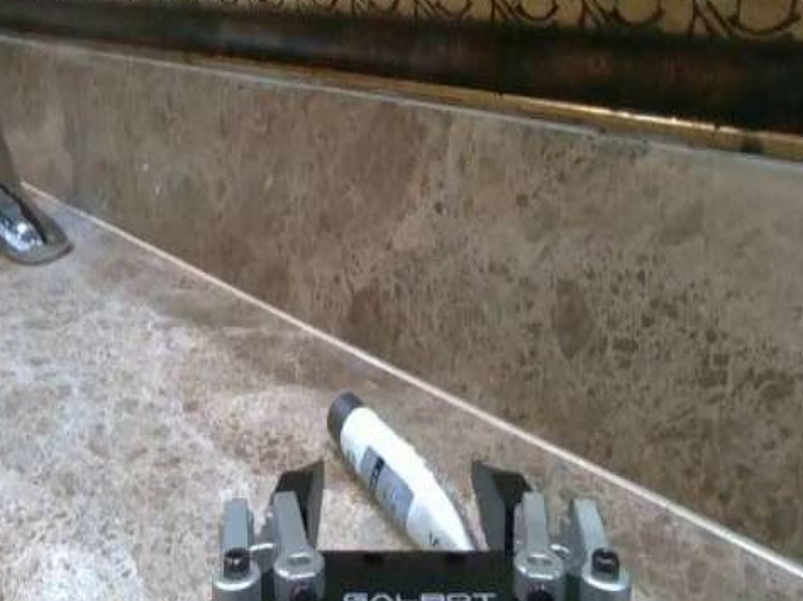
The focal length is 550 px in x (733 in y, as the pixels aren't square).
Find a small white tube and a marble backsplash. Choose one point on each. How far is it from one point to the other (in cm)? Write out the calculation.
Small white tube: pixel (388, 464), depth ≈ 25.0 cm
Marble backsplash: pixel (690, 315), depth ≈ 23.1 cm
Difference across the image ≈ 13.6 cm
Depth difference = 25.0 - 23.1 = 1.9 cm
Distance = sqrt(difference across the image^2 + depth difference^2) = sqrt(13.6^2 + 1.9^2) = 13.7 cm
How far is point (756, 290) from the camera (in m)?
0.214
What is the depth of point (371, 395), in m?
0.326
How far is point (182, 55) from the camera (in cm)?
40.5
